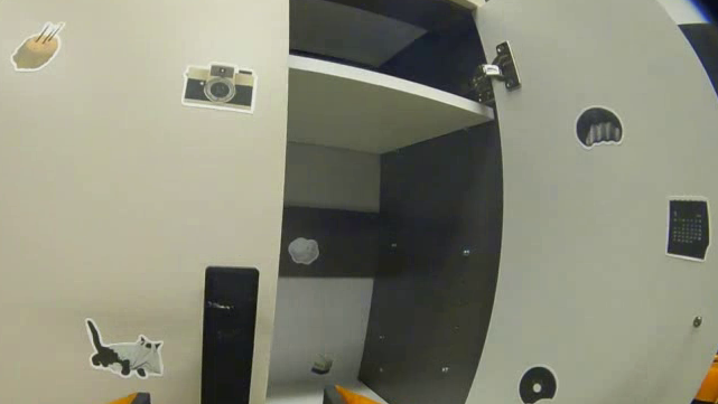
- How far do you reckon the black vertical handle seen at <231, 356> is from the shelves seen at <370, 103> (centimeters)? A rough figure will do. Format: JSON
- {"estimate_cm": 31}
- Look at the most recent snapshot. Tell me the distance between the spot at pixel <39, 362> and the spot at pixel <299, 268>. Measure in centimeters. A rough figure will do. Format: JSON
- {"estimate_cm": 44}
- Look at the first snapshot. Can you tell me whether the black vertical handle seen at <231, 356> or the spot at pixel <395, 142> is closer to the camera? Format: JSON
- {"estimate": "black vertical handle seen at <231, 356>"}
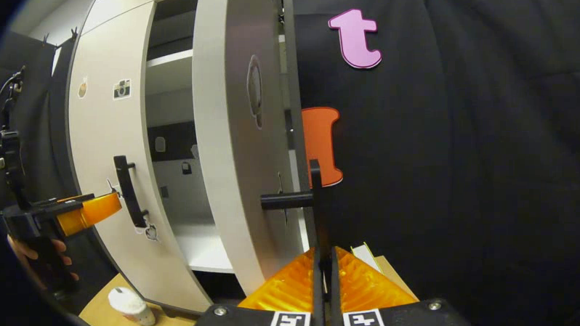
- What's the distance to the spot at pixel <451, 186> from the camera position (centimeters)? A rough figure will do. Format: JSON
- {"estimate_cm": 36}
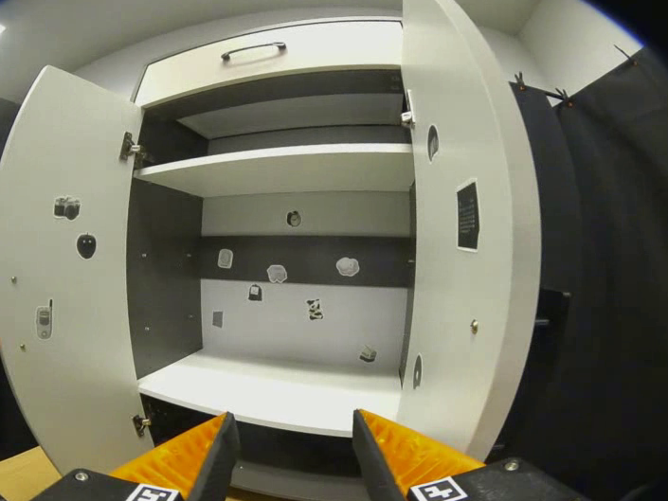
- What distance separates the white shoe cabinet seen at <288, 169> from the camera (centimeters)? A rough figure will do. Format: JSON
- {"estimate_cm": 23}
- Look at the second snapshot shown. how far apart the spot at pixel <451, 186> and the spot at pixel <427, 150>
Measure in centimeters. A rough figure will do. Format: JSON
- {"estimate_cm": 10}
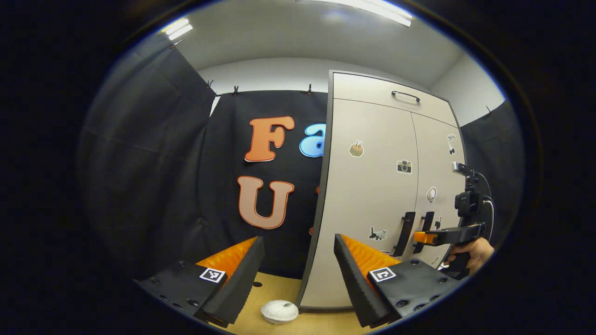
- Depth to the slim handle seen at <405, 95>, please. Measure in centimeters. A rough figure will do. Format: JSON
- {"estimate_cm": 36}
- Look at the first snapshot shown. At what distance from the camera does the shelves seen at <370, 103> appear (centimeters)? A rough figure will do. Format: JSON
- {"estimate_cm": 38}
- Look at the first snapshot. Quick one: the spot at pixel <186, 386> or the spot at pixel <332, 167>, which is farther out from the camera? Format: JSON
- {"estimate": "spot at pixel <332, 167>"}
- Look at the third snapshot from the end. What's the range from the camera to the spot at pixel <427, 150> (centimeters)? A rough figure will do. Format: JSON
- {"estimate_cm": 36}
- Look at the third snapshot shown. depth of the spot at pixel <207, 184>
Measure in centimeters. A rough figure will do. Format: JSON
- {"estimate_cm": 27}
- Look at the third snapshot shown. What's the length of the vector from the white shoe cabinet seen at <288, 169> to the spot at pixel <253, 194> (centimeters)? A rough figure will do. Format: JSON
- {"estimate_cm": 10}
